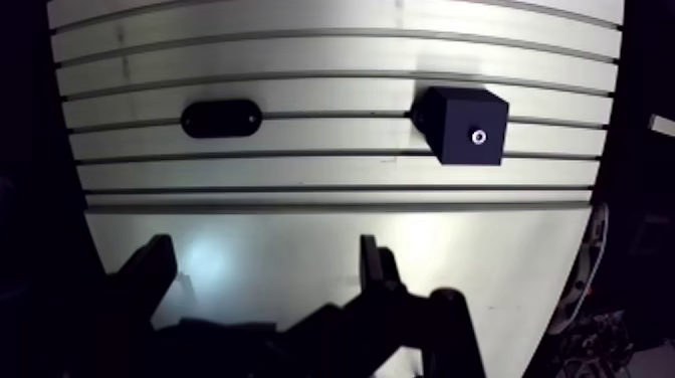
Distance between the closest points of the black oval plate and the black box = 7 inches
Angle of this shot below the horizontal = 65 degrees
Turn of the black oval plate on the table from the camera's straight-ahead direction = 89 degrees
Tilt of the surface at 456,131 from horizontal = 1 degree
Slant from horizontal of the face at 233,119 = 14 degrees
